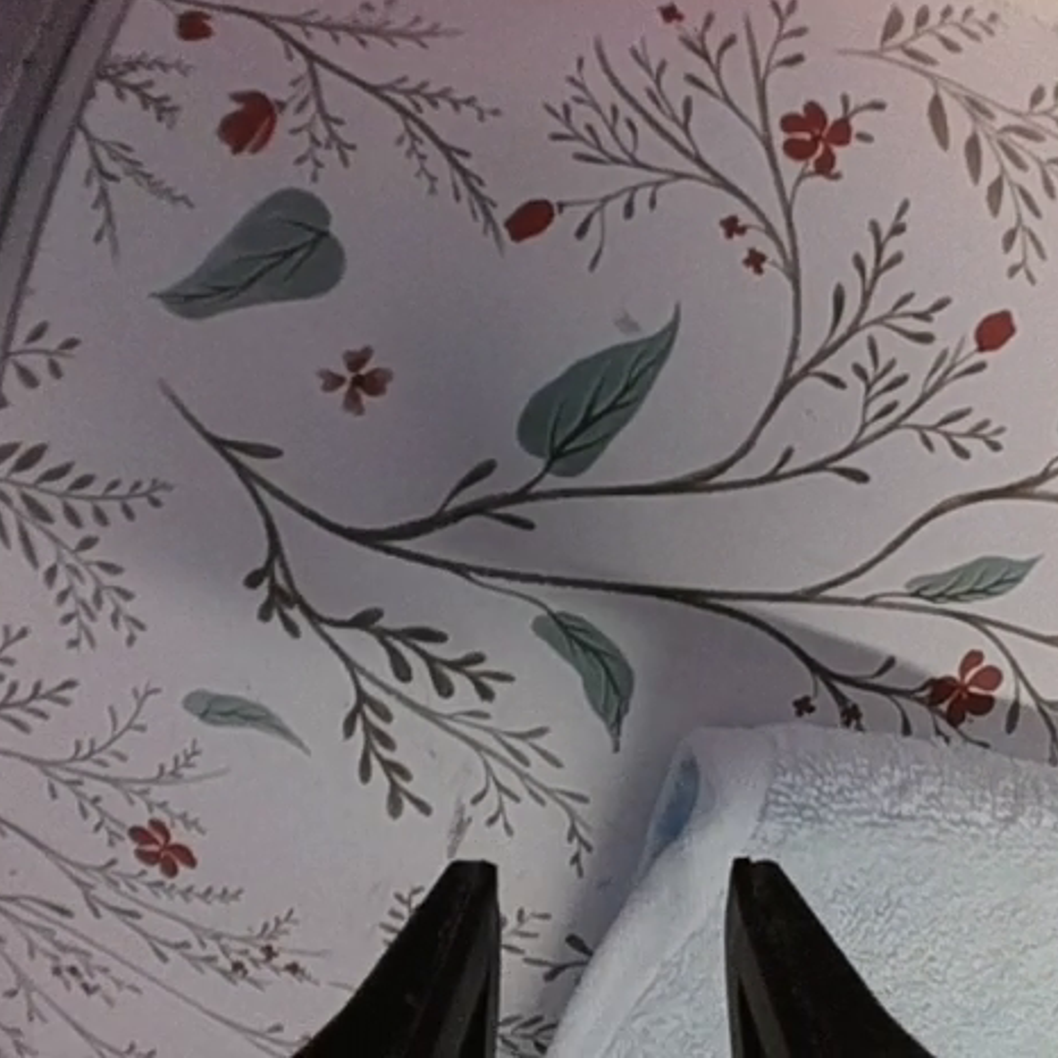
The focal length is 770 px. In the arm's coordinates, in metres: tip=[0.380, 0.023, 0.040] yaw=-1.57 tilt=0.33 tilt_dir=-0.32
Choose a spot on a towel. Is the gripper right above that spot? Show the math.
Towel: pixel (1025, 909)
Going straight down, the gripper lands at: (592, 766)
Error right in the image ≈ 0.100 m
Error up in the image ≈ -0.050 m
Image right, in the arm's axes = (cos(yaw), sin(yaw)) = (cos(-1.57), sin(-1.57)) = (0.001, -1.000)
Image up, in the arm's axes = (-sin(yaw), cos(yaw)) = (1.000, 0.001)
Move = error right × image right + error up × image up = 0.100 × (0.001, -1.000) + (-0.050) × (1.000, 0.001) = (-0.050, -0.100) m
New position = tip + move = (0.380, 0.023) + (-0.050, -0.100) = (0.330, -0.077) m
Distance to move = √((-0.050)² + (-0.100)²) = 0.112 m
Lined up (within 0.02 m)? 0.112 ≥ 0.02, so no
